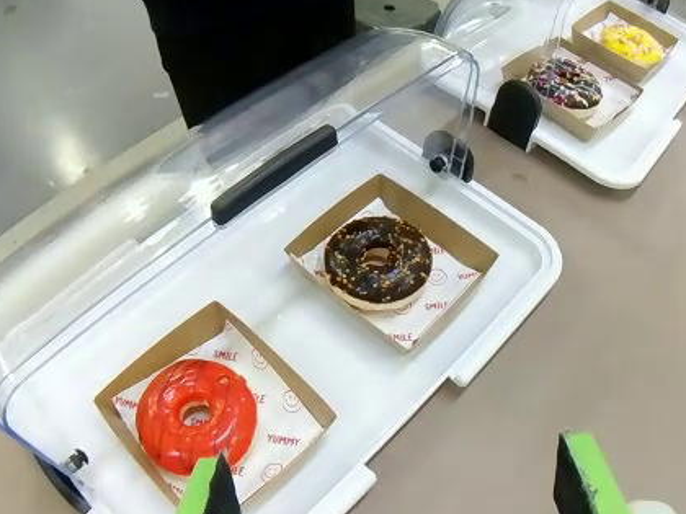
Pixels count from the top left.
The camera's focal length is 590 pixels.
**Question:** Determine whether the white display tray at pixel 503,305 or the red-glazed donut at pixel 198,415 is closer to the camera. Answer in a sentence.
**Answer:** Comparing how far the white display tray at pixel 503,305 and the red-glazed donut at pixel 198,415 are from the camera, the nearer is the red-glazed donut.

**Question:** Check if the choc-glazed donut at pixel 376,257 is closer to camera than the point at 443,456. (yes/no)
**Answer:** No.

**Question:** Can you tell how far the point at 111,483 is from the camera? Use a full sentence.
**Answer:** The distance from the camera to the point at 111,483 comes out to 40.3 cm.

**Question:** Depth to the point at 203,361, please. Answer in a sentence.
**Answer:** The estimated depth of the point at 203,361 from the camera is 44.4 cm.

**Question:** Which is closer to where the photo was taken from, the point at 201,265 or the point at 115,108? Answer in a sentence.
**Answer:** Comparing the point at 201,265 and the point at 115,108, the smaller distance from the camera belongs to the point at 201,265.

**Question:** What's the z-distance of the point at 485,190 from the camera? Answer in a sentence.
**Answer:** The camera sees the point at 485,190 at a depth of 55.9 cm.

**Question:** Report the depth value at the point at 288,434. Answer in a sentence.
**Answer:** The estimated depth of the point at 288,434 from the camera is 43.9 cm.

